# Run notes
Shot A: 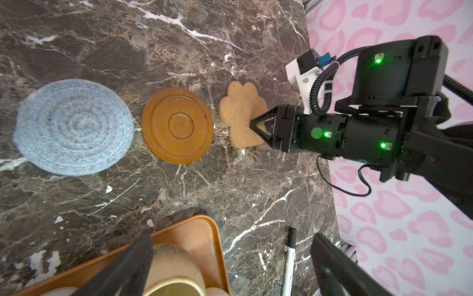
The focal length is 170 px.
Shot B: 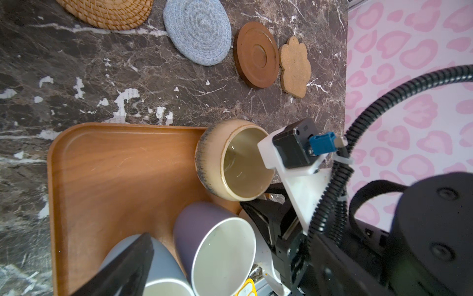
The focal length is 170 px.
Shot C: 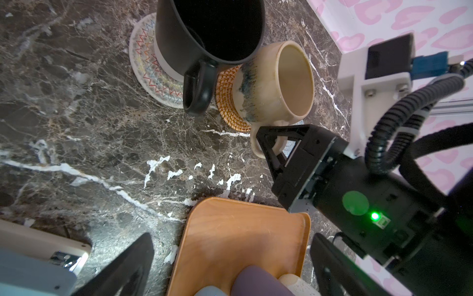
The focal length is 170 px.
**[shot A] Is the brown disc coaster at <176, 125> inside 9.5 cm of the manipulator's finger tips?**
No

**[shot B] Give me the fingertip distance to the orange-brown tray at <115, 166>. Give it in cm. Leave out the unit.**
17.0

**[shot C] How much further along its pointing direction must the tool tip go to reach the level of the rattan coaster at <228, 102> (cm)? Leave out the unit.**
19.5

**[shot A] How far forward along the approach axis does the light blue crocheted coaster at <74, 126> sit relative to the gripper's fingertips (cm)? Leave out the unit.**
12.4

